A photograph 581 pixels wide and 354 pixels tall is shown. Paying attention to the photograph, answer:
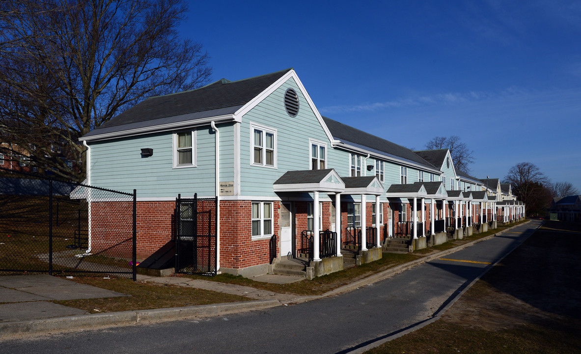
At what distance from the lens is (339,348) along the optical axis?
6.88m

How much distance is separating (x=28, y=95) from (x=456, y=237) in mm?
30713

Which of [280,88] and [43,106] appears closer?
[280,88]

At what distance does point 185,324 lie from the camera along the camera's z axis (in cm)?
786

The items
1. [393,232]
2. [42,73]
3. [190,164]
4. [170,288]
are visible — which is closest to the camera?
[170,288]

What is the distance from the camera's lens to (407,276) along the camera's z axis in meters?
15.9

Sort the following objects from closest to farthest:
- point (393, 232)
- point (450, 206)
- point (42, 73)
point (42, 73) < point (393, 232) < point (450, 206)

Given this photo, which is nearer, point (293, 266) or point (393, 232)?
point (293, 266)

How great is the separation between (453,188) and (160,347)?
4195cm

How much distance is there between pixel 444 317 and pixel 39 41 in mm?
18011

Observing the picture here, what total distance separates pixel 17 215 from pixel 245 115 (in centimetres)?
1959

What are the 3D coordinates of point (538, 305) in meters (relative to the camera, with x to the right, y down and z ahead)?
(6.93, 3.58, 11.32)

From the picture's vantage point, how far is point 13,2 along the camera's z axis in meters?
11.2

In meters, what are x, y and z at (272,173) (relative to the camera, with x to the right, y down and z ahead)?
(-0.68, -0.14, 15.11)

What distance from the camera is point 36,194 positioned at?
3488 cm

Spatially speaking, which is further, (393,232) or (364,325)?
(393,232)

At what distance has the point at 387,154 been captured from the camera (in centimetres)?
2653

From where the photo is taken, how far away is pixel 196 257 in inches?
538

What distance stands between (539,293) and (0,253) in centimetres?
1864

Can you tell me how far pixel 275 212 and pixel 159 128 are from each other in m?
5.32

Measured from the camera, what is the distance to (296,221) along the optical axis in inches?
650

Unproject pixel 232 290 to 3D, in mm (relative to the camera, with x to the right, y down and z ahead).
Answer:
(-1627, 3152, 11250)

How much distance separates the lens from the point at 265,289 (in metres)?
11.8
